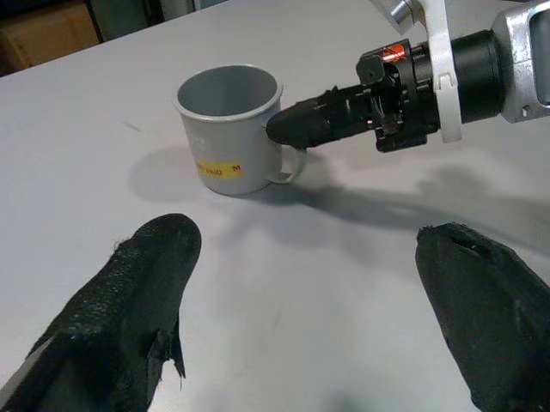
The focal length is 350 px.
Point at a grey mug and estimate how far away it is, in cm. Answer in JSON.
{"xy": [228, 129], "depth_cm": 25.6}
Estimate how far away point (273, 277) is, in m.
0.255
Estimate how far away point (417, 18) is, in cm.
19.9
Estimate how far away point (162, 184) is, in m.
0.326
